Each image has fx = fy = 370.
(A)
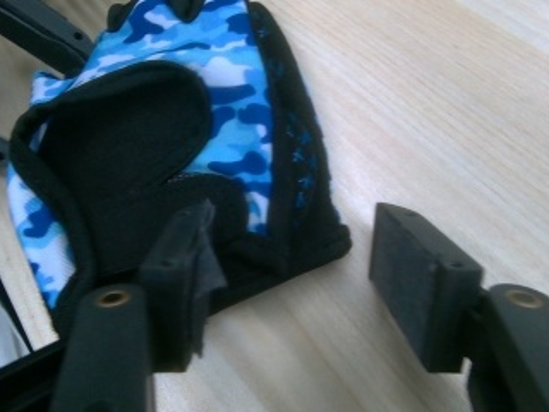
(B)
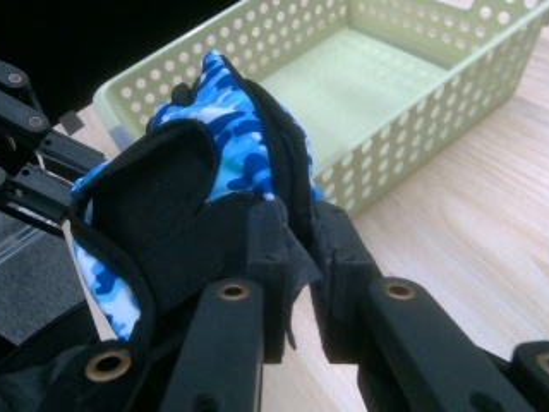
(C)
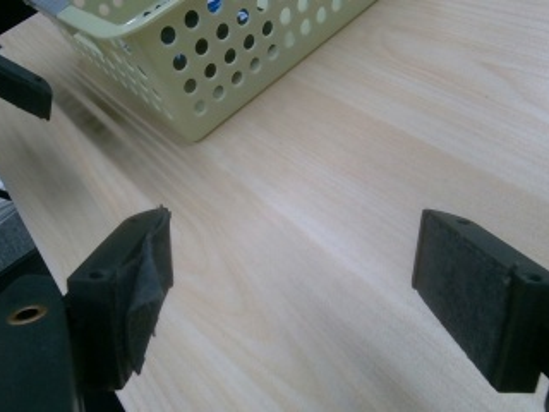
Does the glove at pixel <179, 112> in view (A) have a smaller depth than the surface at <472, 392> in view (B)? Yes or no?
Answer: No
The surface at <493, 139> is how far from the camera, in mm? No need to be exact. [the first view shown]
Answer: 118 millimeters
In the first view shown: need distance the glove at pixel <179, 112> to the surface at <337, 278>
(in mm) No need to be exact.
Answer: 66 millimeters
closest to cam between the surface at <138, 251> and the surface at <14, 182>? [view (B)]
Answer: The surface at <138, 251>
